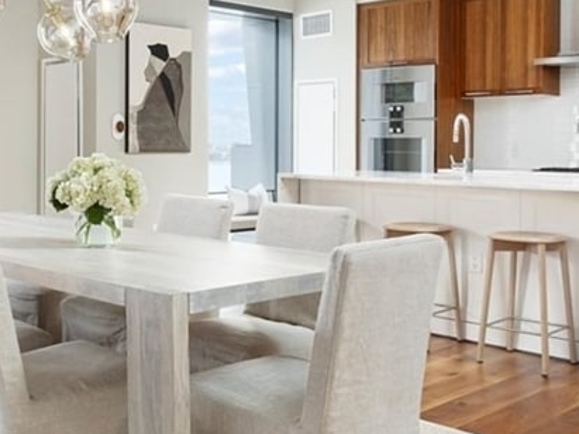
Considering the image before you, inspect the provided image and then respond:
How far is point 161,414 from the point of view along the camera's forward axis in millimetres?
1988

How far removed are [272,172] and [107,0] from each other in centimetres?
594

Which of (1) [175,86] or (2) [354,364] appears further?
(1) [175,86]

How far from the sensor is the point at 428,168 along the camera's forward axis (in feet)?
25.3

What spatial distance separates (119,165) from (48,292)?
88 cm

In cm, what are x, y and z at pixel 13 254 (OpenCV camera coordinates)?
(-86, 12, 267)

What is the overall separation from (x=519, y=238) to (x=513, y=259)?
25 cm

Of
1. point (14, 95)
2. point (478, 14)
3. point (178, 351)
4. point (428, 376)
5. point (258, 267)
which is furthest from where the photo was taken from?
point (478, 14)

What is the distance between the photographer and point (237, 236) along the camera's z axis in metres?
7.06

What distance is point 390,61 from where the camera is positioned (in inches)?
314

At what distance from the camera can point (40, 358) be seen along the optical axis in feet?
8.04

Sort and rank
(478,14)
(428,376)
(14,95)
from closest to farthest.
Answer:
(428,376) < (14,95) < (478,14)

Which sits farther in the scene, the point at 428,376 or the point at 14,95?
the point at 14,95

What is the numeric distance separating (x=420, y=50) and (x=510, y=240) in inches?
142

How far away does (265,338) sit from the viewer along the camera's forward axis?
2861 millimetres

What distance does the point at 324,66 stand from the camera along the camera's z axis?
8519 millimetres

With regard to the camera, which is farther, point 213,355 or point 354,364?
point 213,355

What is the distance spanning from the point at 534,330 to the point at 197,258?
273 cm

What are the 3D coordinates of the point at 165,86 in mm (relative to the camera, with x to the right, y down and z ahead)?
(-891, -927, 6292)

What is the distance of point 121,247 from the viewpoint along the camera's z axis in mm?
2898

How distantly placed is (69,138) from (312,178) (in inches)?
67.0

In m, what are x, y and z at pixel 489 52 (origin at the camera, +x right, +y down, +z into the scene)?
(1.64, -1.36, 7.70)

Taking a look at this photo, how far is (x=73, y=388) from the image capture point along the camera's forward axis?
2244mm
